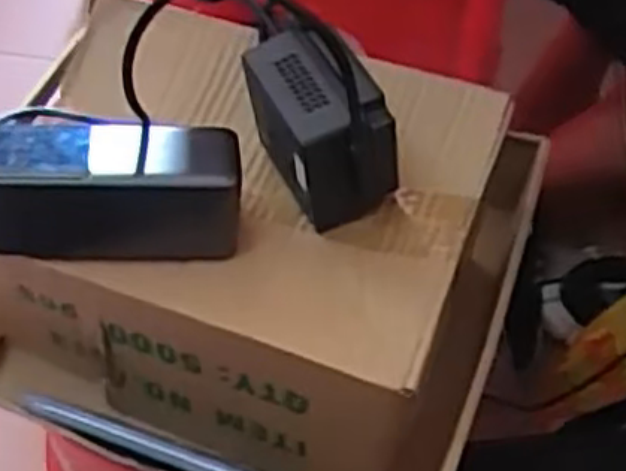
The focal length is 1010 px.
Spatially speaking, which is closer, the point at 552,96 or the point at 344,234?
the point at 344,234

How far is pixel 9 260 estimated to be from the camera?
0.50 m

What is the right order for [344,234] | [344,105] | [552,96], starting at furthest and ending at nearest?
1. [552,96]
2. [344,234]
3. [344,105]

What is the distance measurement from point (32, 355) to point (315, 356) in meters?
0.24

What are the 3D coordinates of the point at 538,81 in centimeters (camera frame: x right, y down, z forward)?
(23.8, -16.3, 111.2)

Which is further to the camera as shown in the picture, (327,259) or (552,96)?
(552,96)

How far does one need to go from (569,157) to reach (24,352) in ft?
1.64

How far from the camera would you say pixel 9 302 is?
22.06 inches

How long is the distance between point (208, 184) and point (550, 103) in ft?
2.33

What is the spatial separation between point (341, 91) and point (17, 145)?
16.0 centimetres

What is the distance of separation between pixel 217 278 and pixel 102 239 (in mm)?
61

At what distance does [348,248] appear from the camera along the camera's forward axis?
0.52 metres

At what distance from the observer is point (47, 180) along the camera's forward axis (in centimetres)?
46.8

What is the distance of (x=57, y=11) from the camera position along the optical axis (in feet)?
4.54

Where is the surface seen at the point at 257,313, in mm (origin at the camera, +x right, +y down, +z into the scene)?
(-27, 38, 490)

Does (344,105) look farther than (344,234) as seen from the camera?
No

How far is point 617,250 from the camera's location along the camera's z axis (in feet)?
3.59

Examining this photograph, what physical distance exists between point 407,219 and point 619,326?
49.0cm

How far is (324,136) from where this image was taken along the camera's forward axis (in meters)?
0.47

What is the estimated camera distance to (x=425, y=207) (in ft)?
1.76

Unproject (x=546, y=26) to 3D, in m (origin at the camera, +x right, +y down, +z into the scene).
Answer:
(0.246, -0.222, 1.118)

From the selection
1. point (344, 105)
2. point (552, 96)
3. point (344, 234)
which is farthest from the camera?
point (552, 96)

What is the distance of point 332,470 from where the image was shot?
0.56 m
